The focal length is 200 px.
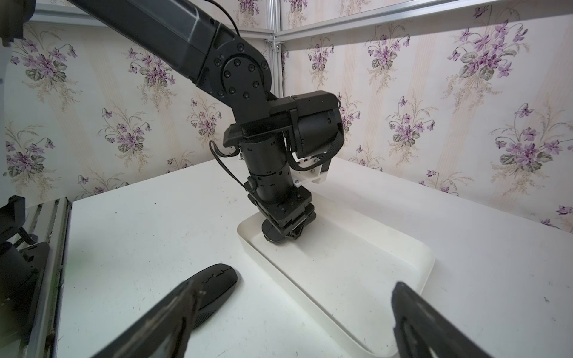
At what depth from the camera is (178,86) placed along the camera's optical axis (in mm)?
641

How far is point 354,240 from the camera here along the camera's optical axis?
370 mm

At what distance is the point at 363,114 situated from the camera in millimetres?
663

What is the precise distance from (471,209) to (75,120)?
97.8cm

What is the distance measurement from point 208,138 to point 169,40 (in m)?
0.604

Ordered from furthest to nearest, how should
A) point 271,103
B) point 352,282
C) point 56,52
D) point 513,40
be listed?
1. point 56,52
2. point 513,40
3. point 352,282
4. point 271,103

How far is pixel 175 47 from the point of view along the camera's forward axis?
0.188 metres

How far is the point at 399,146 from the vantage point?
0.610 metres

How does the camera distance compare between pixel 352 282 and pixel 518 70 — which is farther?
pixel 518 70

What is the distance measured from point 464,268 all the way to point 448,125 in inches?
13.69

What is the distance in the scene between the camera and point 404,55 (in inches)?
20.88

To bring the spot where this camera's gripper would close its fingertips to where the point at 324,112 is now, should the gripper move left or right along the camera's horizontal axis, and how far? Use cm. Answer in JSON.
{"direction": "right", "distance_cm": 4.5}

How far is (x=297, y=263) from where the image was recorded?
32.8 centimetres

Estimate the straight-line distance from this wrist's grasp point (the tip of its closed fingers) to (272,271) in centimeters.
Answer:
22.9

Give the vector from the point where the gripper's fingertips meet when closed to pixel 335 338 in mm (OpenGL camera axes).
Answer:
(55, -124, -139)

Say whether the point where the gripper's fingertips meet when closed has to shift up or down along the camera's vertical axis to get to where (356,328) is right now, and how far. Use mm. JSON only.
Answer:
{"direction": "down", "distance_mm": 120}

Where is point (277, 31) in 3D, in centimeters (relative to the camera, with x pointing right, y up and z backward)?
(-4.0, 52.7, -77.6)

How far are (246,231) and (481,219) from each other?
1.579 feet

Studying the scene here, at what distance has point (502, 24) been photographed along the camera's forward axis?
39.5 cm

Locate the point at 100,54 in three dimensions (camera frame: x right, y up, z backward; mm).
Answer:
(-476, 292, -508)

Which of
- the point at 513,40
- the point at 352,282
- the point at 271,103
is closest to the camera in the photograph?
the point at 271,103

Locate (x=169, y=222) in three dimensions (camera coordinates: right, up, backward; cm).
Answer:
(-25.4, -8.9, -43.1)

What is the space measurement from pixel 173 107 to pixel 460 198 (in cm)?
84.8

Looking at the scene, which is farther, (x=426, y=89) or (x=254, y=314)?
(x=426, y=89)

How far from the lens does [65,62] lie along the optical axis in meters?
0.477

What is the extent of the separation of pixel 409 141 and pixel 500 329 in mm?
449

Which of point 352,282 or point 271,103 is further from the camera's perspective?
point 352,282
